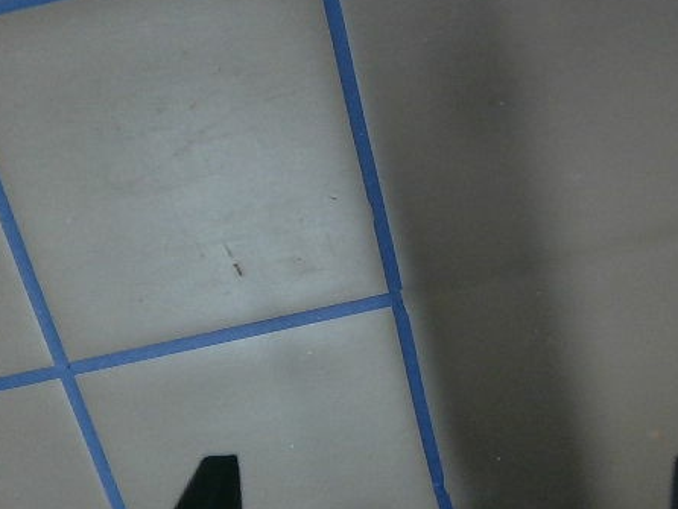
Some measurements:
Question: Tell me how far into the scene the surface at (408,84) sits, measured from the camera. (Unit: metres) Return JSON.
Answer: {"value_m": 0.447}

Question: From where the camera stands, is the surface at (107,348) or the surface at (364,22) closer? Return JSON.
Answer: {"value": "surface at (364,22)"}

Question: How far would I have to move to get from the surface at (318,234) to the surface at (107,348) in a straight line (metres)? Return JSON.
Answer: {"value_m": 0.168}

